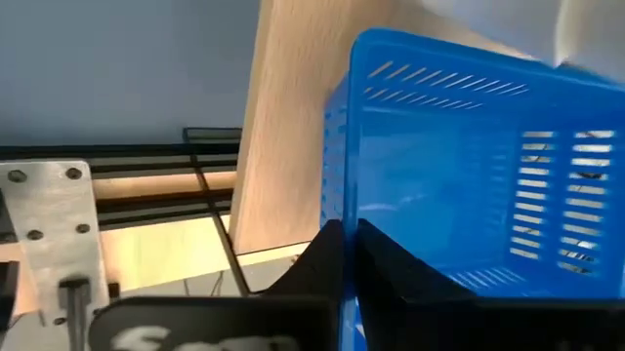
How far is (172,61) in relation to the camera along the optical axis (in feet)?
0.792

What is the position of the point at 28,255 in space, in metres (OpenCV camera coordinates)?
(-0.228, 0.064, 0.250)

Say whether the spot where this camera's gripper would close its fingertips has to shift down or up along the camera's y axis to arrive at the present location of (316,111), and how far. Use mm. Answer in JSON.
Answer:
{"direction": "up", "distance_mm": 48}

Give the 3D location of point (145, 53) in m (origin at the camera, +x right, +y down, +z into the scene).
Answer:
(-0.123, -0.091, 0.229)

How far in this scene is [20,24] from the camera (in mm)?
191

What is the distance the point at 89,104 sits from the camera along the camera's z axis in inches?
9.10

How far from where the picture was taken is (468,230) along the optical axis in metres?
0.206

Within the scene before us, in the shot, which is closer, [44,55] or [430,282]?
[430,282]

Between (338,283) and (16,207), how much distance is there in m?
0.271

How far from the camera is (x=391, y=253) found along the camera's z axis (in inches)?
3.03

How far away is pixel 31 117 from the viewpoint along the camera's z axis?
21.9 centimetres

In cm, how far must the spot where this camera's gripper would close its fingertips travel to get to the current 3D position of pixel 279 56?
7.0

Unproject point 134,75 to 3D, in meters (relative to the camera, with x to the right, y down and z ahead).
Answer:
(-0.134, -0.076, 0.235)

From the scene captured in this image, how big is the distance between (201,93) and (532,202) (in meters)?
0.261

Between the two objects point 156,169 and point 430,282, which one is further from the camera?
point 156,169

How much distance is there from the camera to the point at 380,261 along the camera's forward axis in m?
0.073

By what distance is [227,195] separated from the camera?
0.317 m

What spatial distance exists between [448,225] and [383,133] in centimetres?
7.8

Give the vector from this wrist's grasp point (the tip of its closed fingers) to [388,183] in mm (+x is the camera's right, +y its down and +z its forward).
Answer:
(31, -15, 69)

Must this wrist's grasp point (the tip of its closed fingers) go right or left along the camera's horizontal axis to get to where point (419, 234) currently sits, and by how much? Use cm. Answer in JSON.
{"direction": "right", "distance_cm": 5.4}

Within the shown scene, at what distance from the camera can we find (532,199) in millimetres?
207

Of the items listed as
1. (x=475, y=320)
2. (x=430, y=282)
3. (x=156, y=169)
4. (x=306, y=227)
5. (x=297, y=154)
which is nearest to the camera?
(x=475, y=320)

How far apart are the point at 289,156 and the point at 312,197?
34mm

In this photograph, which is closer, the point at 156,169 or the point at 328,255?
the point at 328,255

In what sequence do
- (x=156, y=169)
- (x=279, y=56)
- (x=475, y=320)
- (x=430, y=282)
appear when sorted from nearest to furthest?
1. (x=475, y=320)
2. (x=430, y=282)
3. (x=279, y=56)
4. (x=156, y=169)

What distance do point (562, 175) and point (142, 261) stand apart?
368mm

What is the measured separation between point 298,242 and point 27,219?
209 millimetres
